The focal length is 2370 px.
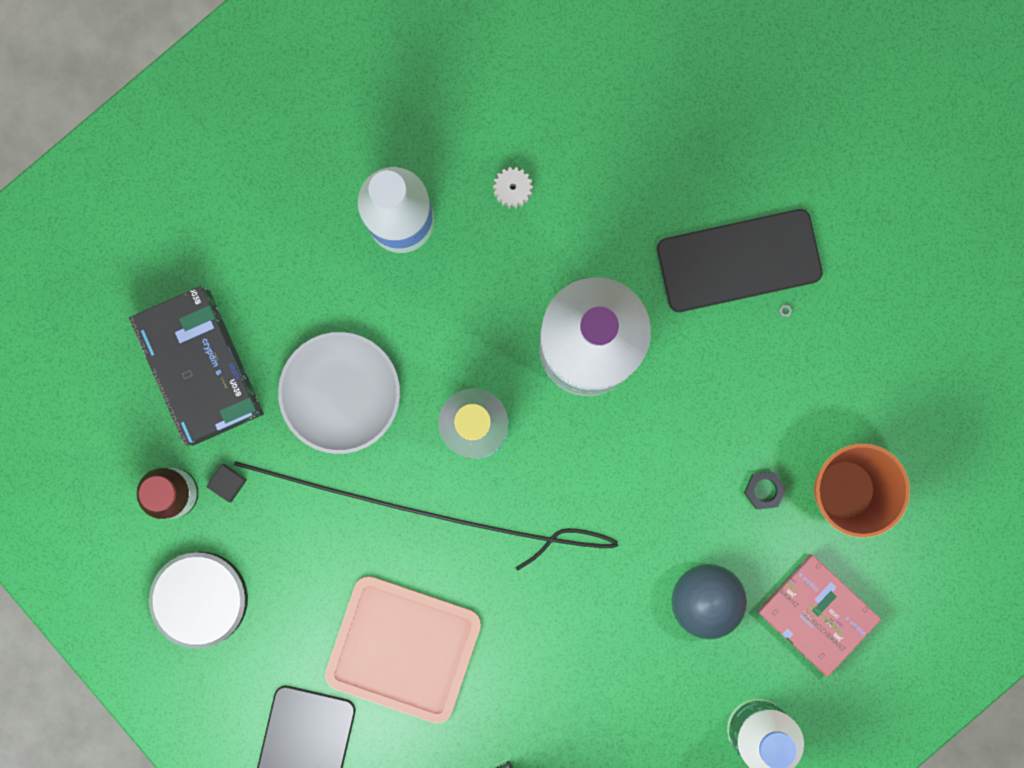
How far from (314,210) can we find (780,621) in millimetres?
559

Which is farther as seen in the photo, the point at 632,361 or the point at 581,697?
the point at 581,697

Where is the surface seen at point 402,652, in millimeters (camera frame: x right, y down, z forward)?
(-98, 241, 2129)

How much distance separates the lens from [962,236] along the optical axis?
2.145 meters

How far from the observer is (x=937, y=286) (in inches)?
84.38

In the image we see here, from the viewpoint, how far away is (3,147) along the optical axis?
10.018 ft

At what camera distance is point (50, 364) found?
84.35 inches

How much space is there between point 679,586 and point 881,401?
253mm

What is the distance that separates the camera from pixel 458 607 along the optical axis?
2.122 m

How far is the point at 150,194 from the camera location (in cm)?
214.8

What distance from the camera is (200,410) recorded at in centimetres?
207.7

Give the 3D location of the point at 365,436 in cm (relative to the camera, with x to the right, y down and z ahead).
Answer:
(-13.2, 4.7, 212.6)

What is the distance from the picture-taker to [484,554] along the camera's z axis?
7.004ft

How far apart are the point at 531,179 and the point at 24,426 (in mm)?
510

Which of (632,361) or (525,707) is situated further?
(525,707)

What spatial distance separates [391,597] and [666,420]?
29.5cm
